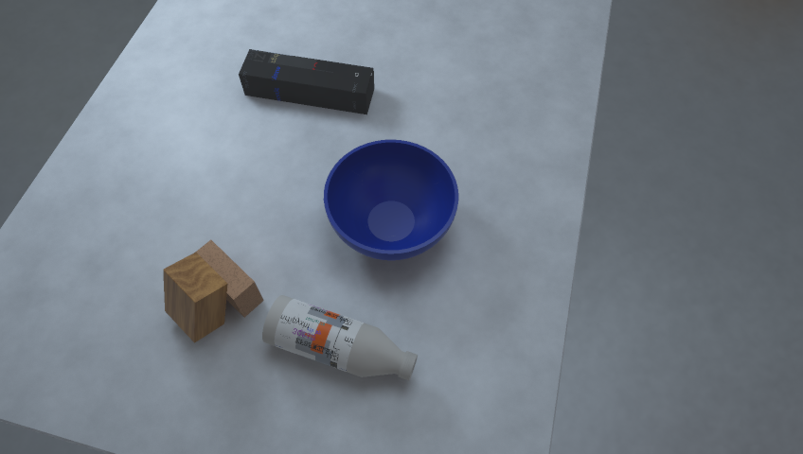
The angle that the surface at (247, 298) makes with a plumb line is 0 degrees.
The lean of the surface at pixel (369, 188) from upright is 51 degrees.
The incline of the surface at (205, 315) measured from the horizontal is 90 degrees.
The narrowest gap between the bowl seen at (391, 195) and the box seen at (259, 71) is 0.104 metres.
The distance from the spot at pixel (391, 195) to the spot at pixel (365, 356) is 0.242 metres.
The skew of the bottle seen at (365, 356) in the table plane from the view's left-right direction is 19 degrees.
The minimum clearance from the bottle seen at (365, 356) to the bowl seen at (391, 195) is 0.076 metres.
